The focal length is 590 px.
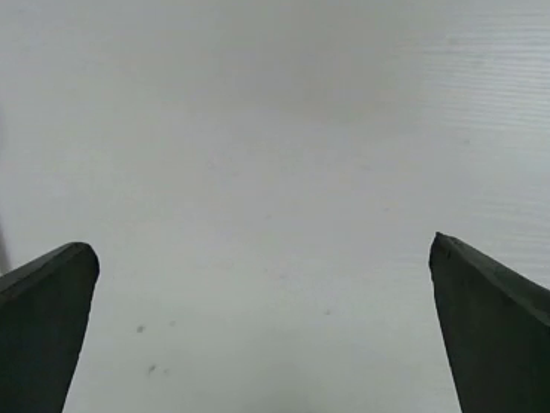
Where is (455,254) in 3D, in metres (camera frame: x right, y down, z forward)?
(0.040, 0.011, 0.130)

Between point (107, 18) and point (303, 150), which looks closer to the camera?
point (303, 150)

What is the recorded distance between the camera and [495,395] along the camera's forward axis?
0.350 feet

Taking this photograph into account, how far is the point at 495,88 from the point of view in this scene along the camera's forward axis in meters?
0.328

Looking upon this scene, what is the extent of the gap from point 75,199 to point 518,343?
36.5 cm

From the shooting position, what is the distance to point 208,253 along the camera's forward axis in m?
0.381

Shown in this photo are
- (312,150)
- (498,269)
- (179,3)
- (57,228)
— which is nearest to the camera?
(498,269)

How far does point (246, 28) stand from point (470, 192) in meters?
0.173

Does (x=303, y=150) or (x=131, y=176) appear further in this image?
(x=131, y=176)

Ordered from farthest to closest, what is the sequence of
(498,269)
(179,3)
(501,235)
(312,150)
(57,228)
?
(57,228)
(179,3)
(312,150)
(501,235)
(498,269)

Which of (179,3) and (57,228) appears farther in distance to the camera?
(57,228)

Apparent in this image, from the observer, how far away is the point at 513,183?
32.5cm

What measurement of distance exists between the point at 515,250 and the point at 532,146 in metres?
0.059

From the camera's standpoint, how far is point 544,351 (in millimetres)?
86

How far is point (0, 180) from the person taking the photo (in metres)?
0.432

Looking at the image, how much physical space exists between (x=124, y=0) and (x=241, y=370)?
26.2 cm

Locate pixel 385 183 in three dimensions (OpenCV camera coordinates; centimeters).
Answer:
(6.5, -1.4, 34.7)

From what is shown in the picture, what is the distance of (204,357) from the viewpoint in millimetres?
381

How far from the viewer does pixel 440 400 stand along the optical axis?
33.6cm

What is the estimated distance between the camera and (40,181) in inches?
16.60

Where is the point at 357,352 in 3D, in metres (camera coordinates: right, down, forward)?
(0.049, 0.086, 0.351)

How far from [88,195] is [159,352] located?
11.8cm

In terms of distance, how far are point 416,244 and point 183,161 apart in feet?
0.519
